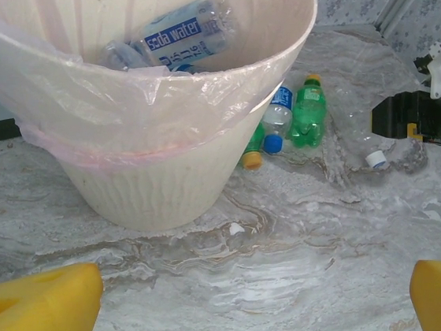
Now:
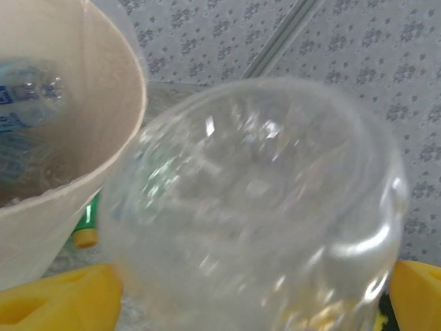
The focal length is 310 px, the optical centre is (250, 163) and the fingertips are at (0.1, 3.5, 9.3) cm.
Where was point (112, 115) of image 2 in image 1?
[278, 31]
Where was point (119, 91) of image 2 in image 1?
[285, 4]
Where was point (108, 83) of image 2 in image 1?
[273, 1]
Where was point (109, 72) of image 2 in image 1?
out of view
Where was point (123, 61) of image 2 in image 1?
out of view
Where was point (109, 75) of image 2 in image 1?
out of view
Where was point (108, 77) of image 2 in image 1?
out of view
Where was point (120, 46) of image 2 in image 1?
out of view
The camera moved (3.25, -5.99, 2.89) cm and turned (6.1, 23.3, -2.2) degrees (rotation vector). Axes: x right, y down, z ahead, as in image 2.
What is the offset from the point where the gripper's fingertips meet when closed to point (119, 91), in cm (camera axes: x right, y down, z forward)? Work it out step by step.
Match in image 1: (285, 4)
Lens distortion: small
With the camera's turn undone = (285, 4) rotated by (-6.1, -23.3, 2.2) degrees = (163, 38)
Parallax in y = 38 - 91 = -53 px
Pixels from centre = 38 - 163 = -125 px
Depth = (focal length * move down - pixels from centre * move ahead) / parallax = (310 * (-5.99) - (-125) * 2.89) / (-53) = (-1856.9 - (-361.25)) / (-53) = -1495.65 / (-53) = 28.2 cm
Right of the camera = (x - centre x) * depth / focal length = (119 - 250) * 28.2 / 310 = -11.9 cm
Down from the camera = (y - centre y) * depth / focal length = (91 - 163) * 28.2 / 310 = -6.5 cm
From the fingertips = (right, down, depth) - fingertips = (-11.9, -6.5, 28.2) - (0.1, 3.5, 9.3) = (-12.0, -10.0, 18.9) cm
Between the fingers? no
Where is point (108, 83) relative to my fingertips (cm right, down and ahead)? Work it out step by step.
Match in image 1: (273, 1)
Lens distortion: small
With the camera's turn undone = (273, 1) rotated by (-6.1, -23.3, 2.2) degrees = (151, 33)
Parallax in y = 33 - 83 = -50 px
Pixels from centre = 33 - 163 = -130 px
Depth = (focal length * move down - pixels from centre * move ahead) / parallax = (310 * (-5.99) - (-130) * 2.89) / (-50) = (-1856.9 - (-375.7)) / (-50) = -1481.2 / (-50) = 29.6 cm
Right of the camera: about -13.7 cm
Down from the camera: about -7.7 cm
From the fingertips = (right, down, depth) - fingertips = (-13.7, -7.7, 29.6) - (0.1, 3.5, 9.3) = (-13.8, -11.2, 20.3) cm
Between the fingers? no
